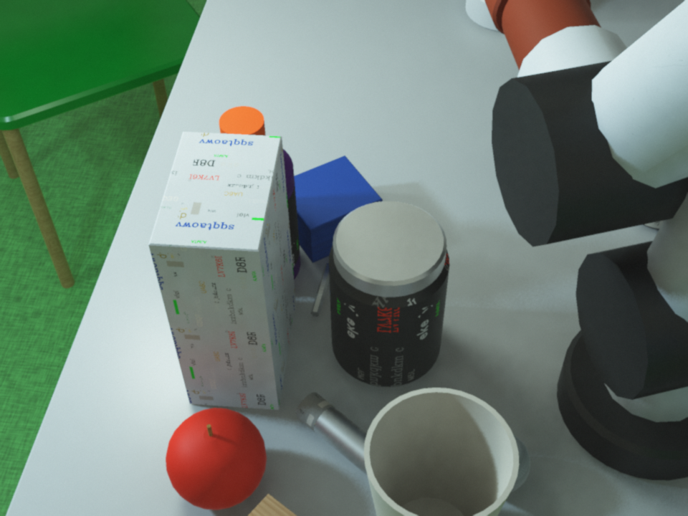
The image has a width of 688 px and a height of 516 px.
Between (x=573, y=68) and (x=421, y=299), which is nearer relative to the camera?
(x=573, y=68)

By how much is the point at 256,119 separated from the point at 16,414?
1.304m

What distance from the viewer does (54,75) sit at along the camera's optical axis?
1656mm

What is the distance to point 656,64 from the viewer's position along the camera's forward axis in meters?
0.407

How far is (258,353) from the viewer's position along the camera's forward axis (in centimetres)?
58.5

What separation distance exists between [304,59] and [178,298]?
41.0cm

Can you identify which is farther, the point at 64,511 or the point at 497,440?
the point at 64,511

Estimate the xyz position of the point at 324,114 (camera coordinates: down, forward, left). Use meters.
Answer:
(-0.131, 0.840, 0.018)

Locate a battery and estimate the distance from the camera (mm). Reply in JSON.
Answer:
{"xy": [334, 428], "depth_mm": 603}

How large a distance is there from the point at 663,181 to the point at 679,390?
167mm

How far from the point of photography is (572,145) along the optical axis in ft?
1.443

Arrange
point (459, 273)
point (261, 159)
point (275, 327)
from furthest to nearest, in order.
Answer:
point (459, 273), point (275, 327), point (261, 159)

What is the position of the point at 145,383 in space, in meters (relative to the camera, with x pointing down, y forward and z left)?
(0.088, 0.652, 0.140)

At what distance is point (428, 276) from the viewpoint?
56.7 cm

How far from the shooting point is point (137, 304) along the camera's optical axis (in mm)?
698

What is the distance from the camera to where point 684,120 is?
40.5 centimetres

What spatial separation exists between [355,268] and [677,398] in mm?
212

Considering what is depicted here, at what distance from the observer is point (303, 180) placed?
727 mm
